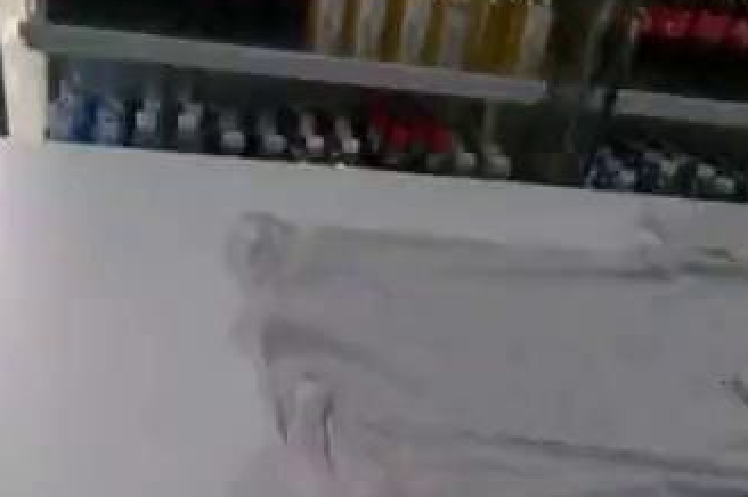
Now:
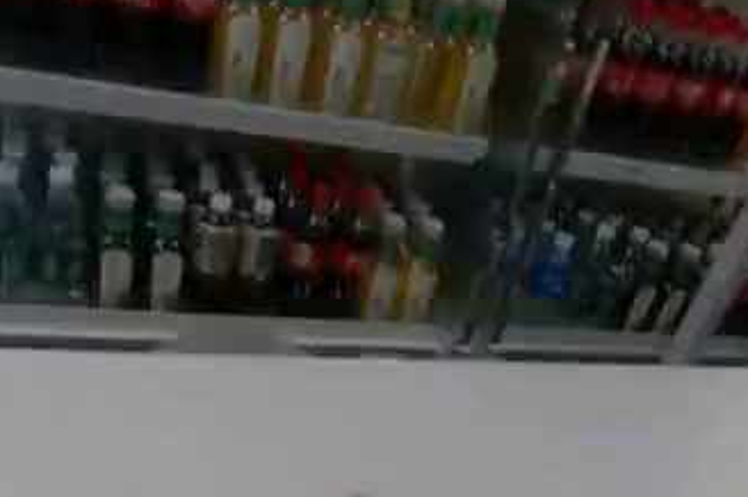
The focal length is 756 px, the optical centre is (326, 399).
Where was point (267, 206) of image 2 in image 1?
[354, 146]
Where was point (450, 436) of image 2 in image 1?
[402, 204]
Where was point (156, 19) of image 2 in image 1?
out of view
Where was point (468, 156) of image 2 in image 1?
[529, 98]
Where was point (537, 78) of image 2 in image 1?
[585, 25]
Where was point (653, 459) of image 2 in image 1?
[548, 227]
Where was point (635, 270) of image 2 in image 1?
hidden
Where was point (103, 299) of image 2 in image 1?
hidden
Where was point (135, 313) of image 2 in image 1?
hidden
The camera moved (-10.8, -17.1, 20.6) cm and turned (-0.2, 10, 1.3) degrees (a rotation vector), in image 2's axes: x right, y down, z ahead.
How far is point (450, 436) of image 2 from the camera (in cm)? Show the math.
Match in image 1: (402, 204)
Lens distortion: small
Corrected for the turn = (402, 204) rotated by (0.2, -10, -1.3) degrees = (265, 201)
Parallax in y = 201 - 436 = -235 px
Pixels from centre = 201 - 399 = -198 px
Depth = (focal length × move down - pixels from centre × move ahead) / parallax = (756 × (-17.1) - (-198) × 20.6) / (-235) = (-12927.6 - (-4078.8)) / (-235) = -8848.8 / (-235) = 37.7 cm
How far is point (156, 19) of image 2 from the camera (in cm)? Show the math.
Match in image 1: out of view, so can't triangulate
Estimated depth ≈ 95.8 cm
